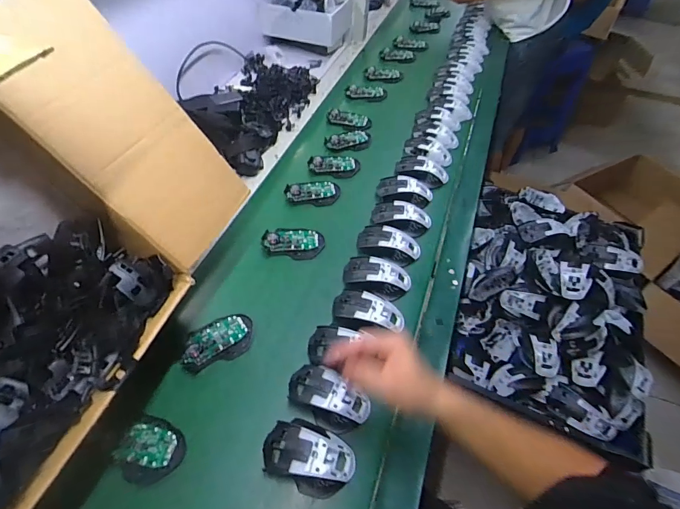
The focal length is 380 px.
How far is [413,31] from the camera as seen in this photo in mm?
1359

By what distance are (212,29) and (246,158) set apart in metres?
0.538

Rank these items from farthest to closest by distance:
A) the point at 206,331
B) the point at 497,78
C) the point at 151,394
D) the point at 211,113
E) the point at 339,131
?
1. the point at 497,78
2. the point at 339,131
3. the point at 211,113
4. the point at 206,331
5. the point at 151,394

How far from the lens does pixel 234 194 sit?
598 mm

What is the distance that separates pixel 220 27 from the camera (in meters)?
1.113

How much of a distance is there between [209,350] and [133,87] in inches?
14.97

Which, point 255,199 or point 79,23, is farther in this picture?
point 255,199

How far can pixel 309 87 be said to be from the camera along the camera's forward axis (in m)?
1.088

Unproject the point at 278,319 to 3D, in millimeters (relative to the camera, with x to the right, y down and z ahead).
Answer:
(-99, 104, 618)

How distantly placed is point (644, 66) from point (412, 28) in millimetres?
1342

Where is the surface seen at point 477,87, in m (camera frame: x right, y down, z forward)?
(0.395, -0.482, 1.104)

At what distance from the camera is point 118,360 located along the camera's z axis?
1.522 feet

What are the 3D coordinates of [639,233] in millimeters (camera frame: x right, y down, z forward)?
(741, -53, 950)

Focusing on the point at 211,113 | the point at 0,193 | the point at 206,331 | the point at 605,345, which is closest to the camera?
the point at 0,193

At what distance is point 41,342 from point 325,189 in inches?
21.73

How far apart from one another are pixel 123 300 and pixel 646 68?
94.66 inches

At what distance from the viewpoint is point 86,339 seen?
459 mm

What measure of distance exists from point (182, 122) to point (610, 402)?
0.845 meters

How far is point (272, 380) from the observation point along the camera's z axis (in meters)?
0.563

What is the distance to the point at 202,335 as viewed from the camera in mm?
598

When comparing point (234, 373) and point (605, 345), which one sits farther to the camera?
point (605, 345)

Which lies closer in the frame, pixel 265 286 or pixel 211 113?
pixel 265 286

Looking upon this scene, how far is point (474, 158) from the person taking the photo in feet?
2.975
